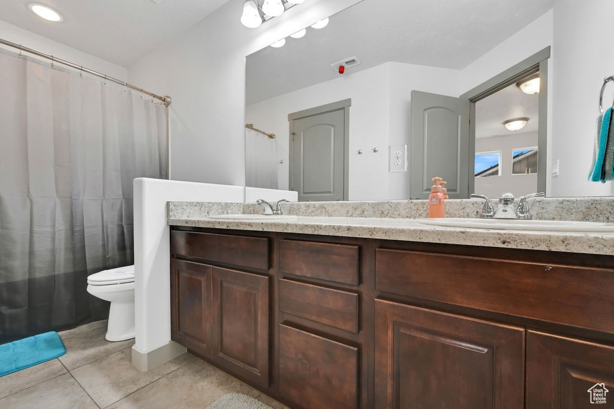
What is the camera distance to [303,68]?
1.66 meters

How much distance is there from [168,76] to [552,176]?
2899 mm

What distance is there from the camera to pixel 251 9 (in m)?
1.72

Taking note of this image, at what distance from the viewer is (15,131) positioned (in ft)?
5.54

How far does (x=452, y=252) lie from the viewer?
2.28 feet

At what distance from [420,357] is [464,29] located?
139 cm

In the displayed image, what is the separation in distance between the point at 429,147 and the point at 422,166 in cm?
10

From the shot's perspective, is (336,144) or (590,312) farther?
(336,144)

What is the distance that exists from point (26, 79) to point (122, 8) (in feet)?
2.88

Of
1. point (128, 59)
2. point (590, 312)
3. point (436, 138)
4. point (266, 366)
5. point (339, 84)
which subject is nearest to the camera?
point (590, 312)

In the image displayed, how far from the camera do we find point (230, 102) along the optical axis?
6.55ft

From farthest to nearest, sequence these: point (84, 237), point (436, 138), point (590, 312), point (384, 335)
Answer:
point (84, 237) > point (436, 138) > point (384, 335) > point (590, 312)

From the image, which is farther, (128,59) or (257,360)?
(128,59)

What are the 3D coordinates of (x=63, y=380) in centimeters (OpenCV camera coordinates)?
(-126, 91, 134)

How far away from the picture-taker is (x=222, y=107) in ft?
6.72

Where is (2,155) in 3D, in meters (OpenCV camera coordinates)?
(-1.93, -0.31, 1.63)

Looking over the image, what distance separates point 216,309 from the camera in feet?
4.10

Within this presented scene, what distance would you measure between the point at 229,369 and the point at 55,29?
3080 mm

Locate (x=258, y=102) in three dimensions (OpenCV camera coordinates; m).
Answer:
(-0.35, -0.73, 1.86)

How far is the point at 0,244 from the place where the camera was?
1.64 m

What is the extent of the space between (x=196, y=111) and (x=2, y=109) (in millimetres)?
1159

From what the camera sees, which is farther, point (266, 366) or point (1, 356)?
point (1, 356)

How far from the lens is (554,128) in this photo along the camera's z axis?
1.01 meters
